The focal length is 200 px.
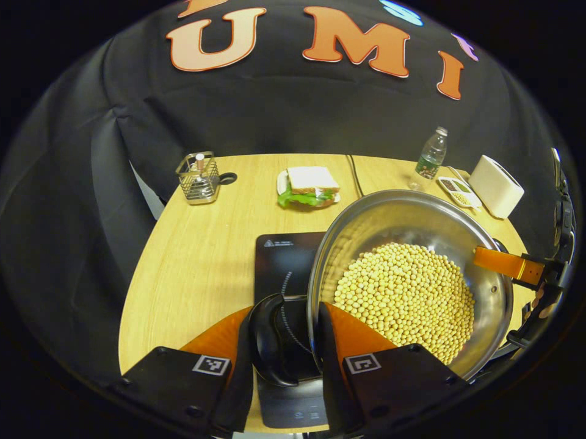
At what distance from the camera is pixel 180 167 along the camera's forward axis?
37.4 cm

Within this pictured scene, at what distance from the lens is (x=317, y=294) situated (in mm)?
122

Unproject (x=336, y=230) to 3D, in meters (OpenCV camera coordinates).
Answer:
(0.036, 0.011, 0.161)

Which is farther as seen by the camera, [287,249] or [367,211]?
[287,249]

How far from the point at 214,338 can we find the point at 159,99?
79.1 cm

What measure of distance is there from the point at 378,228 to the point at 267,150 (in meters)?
0.558

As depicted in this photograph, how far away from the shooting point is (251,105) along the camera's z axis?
512mm

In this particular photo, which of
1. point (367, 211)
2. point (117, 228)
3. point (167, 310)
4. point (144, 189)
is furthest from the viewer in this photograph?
point (144, 189)

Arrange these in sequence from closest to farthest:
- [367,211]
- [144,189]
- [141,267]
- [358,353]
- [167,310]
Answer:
[358,353] → [367,211] → [167,310] → [141,267] → [144,189]

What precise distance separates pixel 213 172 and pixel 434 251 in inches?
18.11

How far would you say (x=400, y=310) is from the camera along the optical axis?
0.557ft

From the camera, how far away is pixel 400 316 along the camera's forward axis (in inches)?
6.43

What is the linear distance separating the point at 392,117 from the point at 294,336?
2.401ft

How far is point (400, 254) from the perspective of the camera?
0.739ft

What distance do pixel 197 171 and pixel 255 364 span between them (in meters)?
0.387

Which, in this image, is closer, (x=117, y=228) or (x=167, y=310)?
(x=167, y=310)

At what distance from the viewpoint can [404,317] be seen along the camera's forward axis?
0.532 feet

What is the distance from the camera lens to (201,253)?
32.4 centimetres

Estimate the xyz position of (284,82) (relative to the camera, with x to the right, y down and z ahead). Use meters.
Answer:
(-0.019, -0.467, 0.449)

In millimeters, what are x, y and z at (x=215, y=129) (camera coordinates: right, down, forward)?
(-268, -360, 578)

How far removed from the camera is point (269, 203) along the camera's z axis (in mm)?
431

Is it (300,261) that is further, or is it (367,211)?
(300,261)

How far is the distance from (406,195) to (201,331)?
35.0 cm
